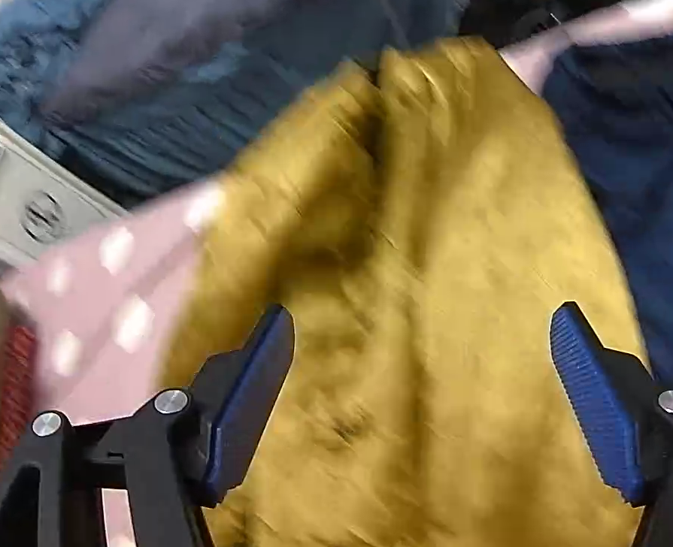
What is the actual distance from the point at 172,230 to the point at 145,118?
34.27 inches

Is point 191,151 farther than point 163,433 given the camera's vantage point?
Yes

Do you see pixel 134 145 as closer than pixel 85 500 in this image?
No

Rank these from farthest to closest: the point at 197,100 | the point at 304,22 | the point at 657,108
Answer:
the point at 197,100 > the point at 304,22 > the point at 657,108

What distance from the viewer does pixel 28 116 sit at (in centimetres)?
135.9

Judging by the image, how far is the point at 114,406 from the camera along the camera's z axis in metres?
0.560

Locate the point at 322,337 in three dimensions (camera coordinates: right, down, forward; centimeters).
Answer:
(-1.1, 4.6, 32.8)

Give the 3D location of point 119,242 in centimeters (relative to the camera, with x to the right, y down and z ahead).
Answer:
(-34.3, -3.4, 66.6)

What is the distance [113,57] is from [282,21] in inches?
22.73

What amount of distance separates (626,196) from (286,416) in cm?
27.8

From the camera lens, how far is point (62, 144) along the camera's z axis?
149.5 centimetres

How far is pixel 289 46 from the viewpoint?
0.909 m

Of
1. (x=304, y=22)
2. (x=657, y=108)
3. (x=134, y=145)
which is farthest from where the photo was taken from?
(x=134, y=145)

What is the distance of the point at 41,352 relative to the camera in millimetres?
684

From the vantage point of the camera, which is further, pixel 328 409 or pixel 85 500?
pixel 328 409

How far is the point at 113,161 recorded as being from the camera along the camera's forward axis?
1594mm

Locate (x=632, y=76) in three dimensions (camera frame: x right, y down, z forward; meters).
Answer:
(0.215, -0.139, 0.262)

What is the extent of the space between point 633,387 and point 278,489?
27.1 cm

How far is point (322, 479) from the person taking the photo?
0.938ft

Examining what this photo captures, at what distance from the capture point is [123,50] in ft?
3.444

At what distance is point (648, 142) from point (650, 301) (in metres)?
0.116

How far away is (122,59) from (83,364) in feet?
2.796

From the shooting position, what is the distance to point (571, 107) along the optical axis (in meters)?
0.294
